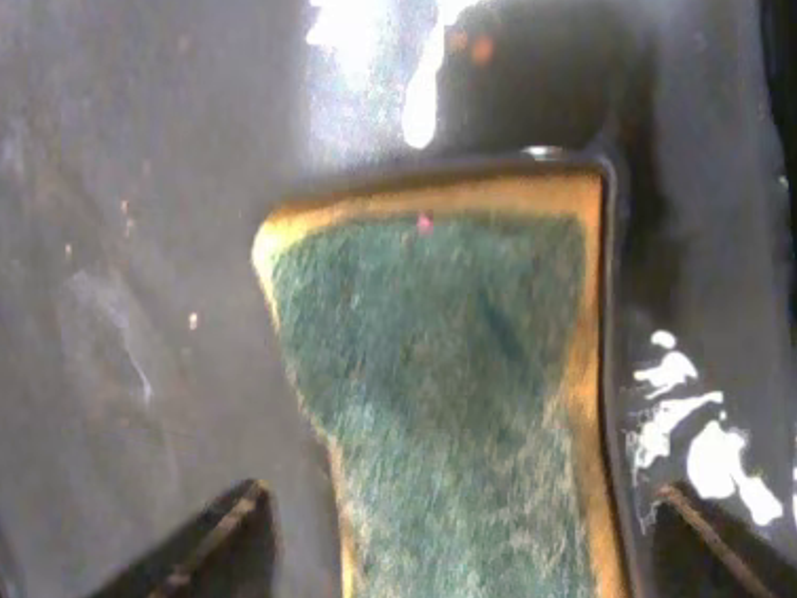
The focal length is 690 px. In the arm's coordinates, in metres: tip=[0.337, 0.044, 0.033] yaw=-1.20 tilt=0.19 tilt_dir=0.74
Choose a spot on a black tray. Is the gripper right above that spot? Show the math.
Black tray: at (68, 206)
Going straight down, the gripper lands at: (474, 400)
Offset right in the picture ≈ -0.076 m
Offset up in the picture ≈ 0.036 m
Picture right, in the arm's axes = (cos(yaw), sin(yaw)) = (cos(-1.20), sin(-1.20)) = (0.362, -0.932)
Picture up, in the arm's axes = (-sin(yaw), cos(yaw)) = (0.932, 0.362)
Move = offset right · picture right + offset up · picture up = -0.076 · (0.362, -0.932) + 0.036 · (0.932, 0.362) = (0.006, 0.084) m
Target = tip + move = (0.337, 0.044) + (0.006, 0.084) = (0.343, 0.128) m
Length of the move = √(0.006² + 0.084²) = 0.084 m
Lined up (within 0.02 m)? 0.084 ≥ 0.02, so no
